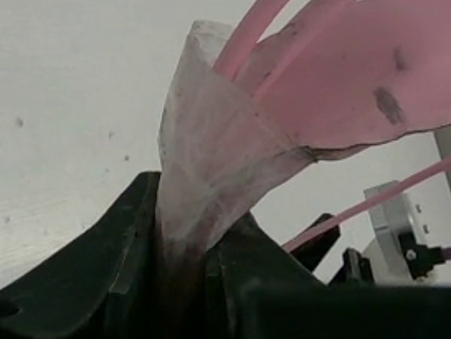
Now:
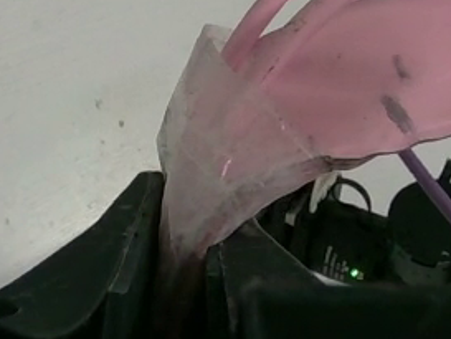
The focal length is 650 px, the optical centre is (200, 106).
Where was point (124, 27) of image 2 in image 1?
[148, 72]
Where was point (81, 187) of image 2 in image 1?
[80, 206]
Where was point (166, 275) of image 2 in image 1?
on the gripper
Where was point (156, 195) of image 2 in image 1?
on the gripper
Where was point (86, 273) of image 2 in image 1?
on the gripper
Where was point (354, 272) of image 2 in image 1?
hidden
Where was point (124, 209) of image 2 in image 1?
on the gripper
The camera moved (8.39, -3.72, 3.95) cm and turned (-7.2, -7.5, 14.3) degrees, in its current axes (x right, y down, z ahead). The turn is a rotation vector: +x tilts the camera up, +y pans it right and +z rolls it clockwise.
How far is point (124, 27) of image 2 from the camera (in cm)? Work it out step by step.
Match in image 1: (148, 72)
Lens distortion: small
Without the rotation = (148, 72) rotated by (7.2, 7.5, -14.3) degrees = (215, -6)
Parallax in x = 215 - 124 = 91 px
Pixels from centre = 215 - 200 = 15 px
Depth = (focal length × move right - pixels from centre × move ahead) / parallax = (650 × 8.39 - 15 × 3.95) / 91 = (5453.5 - 59.25) / 91 = 5394.25 / 91 = 59.3 cm
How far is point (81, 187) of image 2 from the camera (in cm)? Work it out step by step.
Match in image 1: (80, 206)
Lens distortion: small
Without the rotation = (80, 206) rotated by (7.2, 7.5, -14.3) degrees = (184, 139)
Parallax in x = 184 - 81 = 103 px
Pixels from centre = 184 - 200 = -16 px
Depth = (focal length × move right - pixels from centre × move ahead) / parallax = (650 × 8.39 - (-16) × 3.95) / 103 = (5453.5 - (-63.2)) / 103 = 5516.7 / 103 = 53.6 cm
